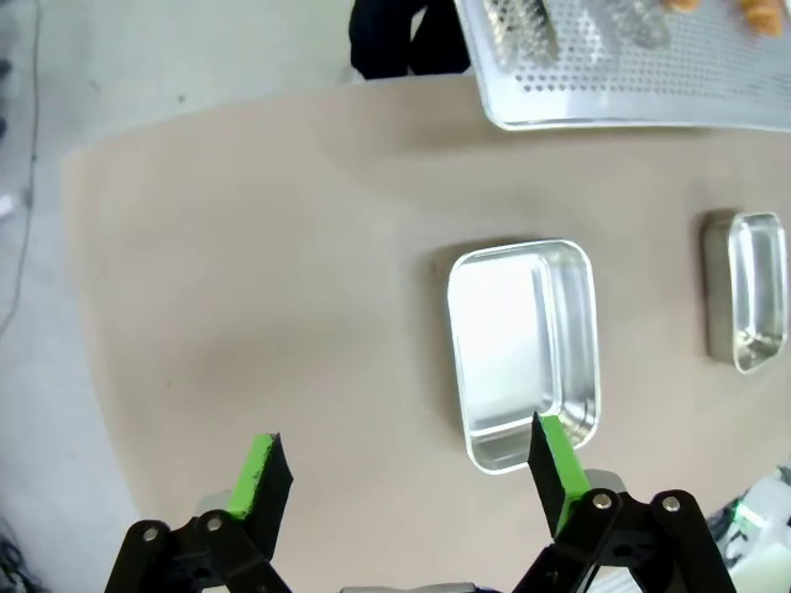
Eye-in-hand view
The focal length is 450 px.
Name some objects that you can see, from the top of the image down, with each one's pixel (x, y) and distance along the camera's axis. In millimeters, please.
small metal container: [745, 266], 458 mm
rectangular metal tray: [523, 315], 400 mm

